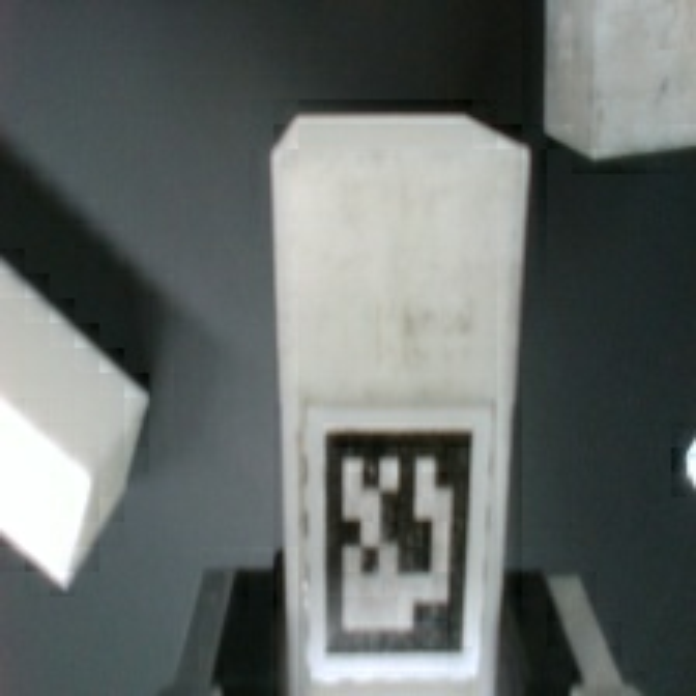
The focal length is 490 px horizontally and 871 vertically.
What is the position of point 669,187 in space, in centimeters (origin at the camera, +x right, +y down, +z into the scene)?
(8.1, -2.2, 12.6)

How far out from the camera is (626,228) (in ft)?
0.422

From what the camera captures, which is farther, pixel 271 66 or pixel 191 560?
pixel 191 560

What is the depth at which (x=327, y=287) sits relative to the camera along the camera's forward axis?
62 mm

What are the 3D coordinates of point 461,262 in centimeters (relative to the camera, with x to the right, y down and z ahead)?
(1.4, -0.6, 6.1)

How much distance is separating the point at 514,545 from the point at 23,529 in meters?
0.131

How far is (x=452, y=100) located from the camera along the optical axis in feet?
0.412

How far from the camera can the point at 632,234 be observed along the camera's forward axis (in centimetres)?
12.9

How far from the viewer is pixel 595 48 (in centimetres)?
9.3

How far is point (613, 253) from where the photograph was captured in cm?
13.0

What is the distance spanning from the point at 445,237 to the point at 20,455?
0.108 m

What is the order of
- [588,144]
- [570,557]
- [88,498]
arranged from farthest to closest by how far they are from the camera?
[570,557] → [88,498] → [588,144]

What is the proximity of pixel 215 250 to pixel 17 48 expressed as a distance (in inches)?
2.33

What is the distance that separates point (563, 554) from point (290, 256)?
0.118m

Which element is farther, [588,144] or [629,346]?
[629,346]

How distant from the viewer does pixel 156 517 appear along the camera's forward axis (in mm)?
153

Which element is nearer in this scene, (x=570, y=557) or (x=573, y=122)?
(x=573, y=122)

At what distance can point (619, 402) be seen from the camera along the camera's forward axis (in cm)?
13.7

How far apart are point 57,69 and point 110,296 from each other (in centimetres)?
3.6

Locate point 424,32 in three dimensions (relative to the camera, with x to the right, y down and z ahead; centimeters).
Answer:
(1.8, -4.4, 12.3)

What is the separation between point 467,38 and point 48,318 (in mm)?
121

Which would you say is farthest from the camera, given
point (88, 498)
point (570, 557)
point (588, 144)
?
point (570, 557)

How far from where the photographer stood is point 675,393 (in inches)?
5.33
